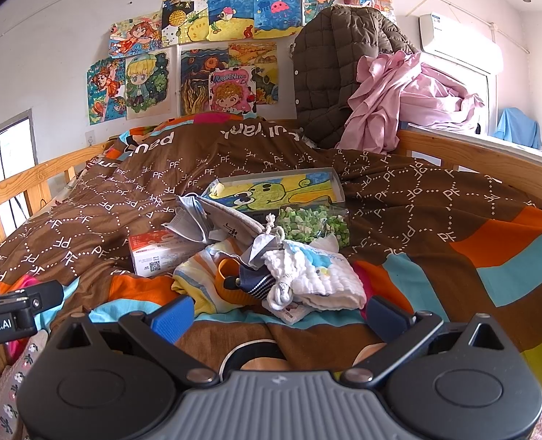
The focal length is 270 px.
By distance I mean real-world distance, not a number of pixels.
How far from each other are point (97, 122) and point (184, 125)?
0.73 metres

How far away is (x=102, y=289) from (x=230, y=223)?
0.23 m

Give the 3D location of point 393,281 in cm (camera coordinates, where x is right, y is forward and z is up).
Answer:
(16.3, 32.7, -8.1)

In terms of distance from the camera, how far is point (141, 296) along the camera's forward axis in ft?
1.08

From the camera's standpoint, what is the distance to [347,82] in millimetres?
880

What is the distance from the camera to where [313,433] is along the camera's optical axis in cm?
3.5

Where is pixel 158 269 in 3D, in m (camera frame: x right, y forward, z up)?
(-0.189, 0.419, -0.081)

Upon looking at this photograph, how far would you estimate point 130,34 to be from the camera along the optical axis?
1.08m

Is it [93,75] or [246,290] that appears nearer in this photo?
[246,290]

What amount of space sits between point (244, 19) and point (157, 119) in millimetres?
727

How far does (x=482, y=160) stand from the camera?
1.374ft

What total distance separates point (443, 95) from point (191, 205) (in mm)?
804

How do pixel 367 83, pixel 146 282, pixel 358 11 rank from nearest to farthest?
pixel 146 282, pixel 367 83, pixel 358 11

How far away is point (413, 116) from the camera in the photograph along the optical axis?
2.203 feet

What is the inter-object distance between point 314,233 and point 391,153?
46.6cm

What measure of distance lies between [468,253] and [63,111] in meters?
1.89

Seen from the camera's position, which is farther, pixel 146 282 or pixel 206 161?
pixel 206 161

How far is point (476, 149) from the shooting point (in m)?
0.43

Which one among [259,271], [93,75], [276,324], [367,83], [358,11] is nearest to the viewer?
[276,324]

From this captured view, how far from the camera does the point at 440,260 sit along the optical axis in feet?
1.02

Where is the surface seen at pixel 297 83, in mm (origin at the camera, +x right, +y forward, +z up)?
(113, 1098, 614)

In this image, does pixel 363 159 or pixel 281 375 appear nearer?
pixel 281 375

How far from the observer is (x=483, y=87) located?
142.7 centimetres
